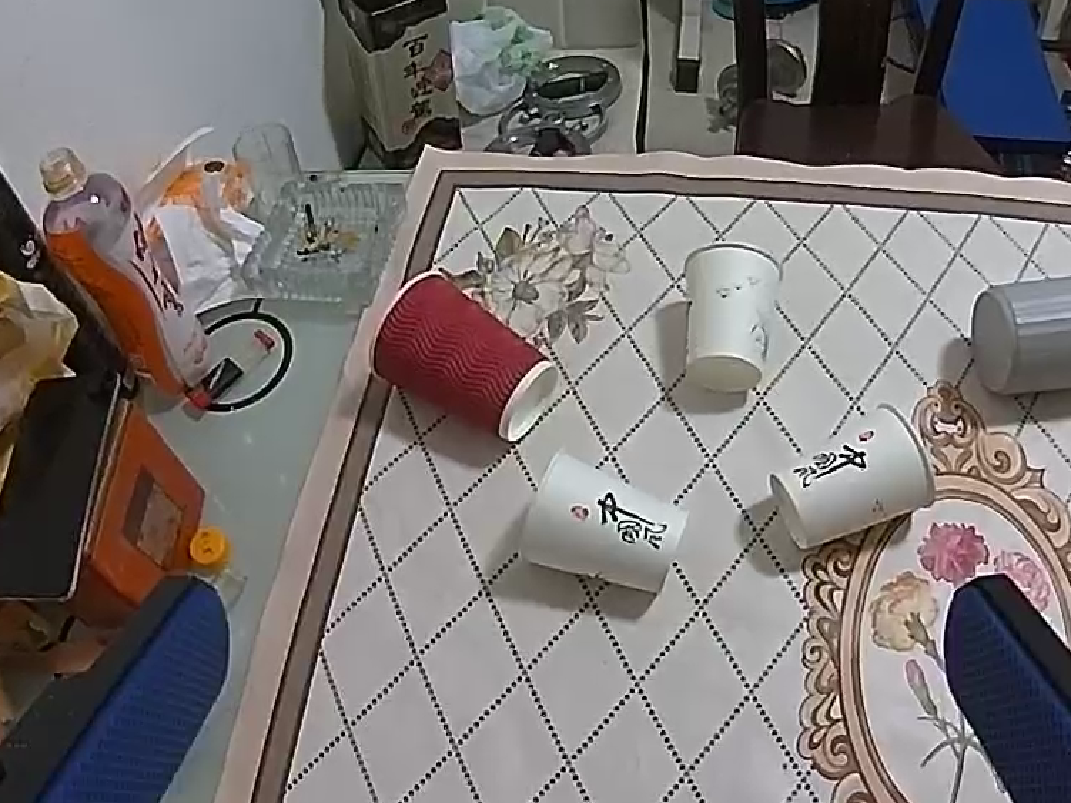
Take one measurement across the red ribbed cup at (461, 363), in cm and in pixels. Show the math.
Real size ≈ 7.0 cm
Opposite edges: (432, 403), (496, 319)
Size in the image = sqrt((496 - 432)^2 + (403 - 319)^2) = 106 px
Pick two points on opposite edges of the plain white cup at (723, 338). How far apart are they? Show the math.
Real size ≈ 10.4 cm
Opposite edges: (716, 391), (736, 244)
Size in the image = sqrt((736 - 716)^2 + (391 - 244)^2) = 148 px
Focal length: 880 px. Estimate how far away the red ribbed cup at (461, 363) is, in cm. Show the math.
Depth = focal length * real size / size in the image = 880 * 7.0 / 106 = 58.1 cm
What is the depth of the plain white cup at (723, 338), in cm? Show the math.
Depth = focal length * real size / size in the image = 880 * 10.4 / 148 = 61.8 cm
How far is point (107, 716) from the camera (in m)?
0.085
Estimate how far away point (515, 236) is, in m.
0.733
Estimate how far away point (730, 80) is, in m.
2.053
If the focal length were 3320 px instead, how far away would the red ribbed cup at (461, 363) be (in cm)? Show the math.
Depth = focal length * real size / size in the image = 3320 * 7.0 / 106 = 219.2 cm
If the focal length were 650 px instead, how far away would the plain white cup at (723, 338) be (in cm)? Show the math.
Depth = focal length * real size / size in the image = 650 * 10.4 / 148 = 45.7 cm
